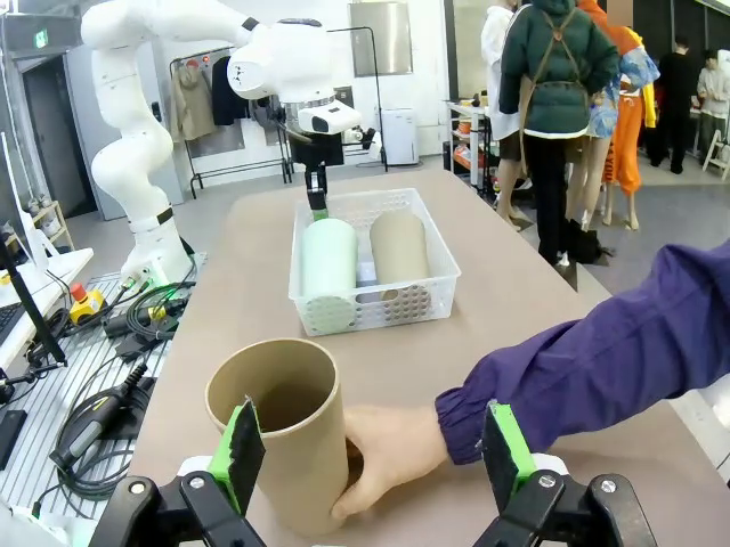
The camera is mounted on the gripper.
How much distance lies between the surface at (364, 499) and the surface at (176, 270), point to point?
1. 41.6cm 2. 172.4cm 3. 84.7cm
3
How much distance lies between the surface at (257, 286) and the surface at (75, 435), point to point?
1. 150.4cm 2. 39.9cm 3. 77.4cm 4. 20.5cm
2
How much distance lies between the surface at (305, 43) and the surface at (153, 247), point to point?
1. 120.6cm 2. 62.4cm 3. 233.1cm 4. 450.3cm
2
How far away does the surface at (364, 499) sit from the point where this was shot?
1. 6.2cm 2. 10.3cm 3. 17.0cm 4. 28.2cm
4
